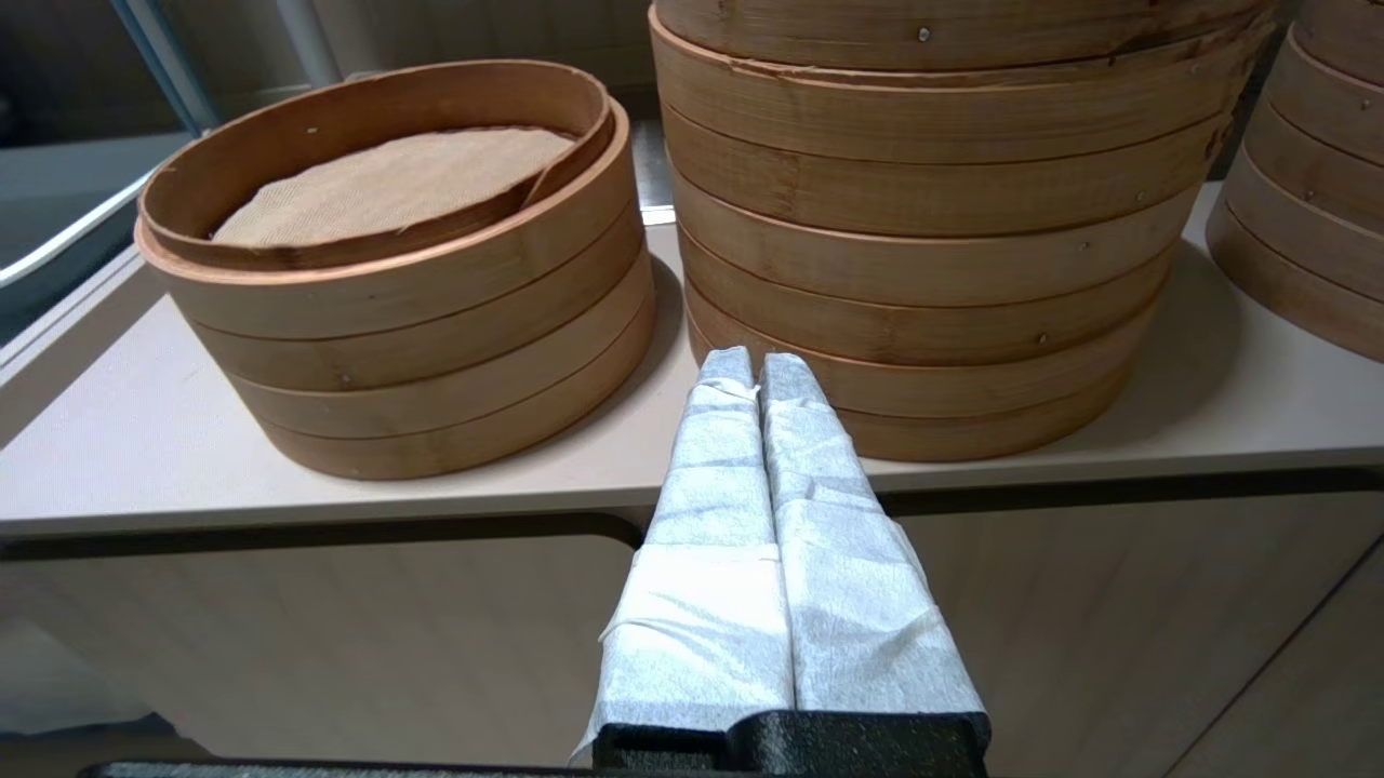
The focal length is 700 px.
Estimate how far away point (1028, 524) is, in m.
0.402
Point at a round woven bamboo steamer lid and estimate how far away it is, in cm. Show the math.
Location: (862, 34)
Edges: (678, 35), (1194, 35)
Size in the image = 1194 − 678 = 516 px
Physical size ≈ 18.7 cm
Depth = focal length × physical size ÷ size in the image = 700 × 18.7 ÷ 516 = 25.4 cm
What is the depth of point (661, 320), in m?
0.489
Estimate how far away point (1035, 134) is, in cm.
25.2
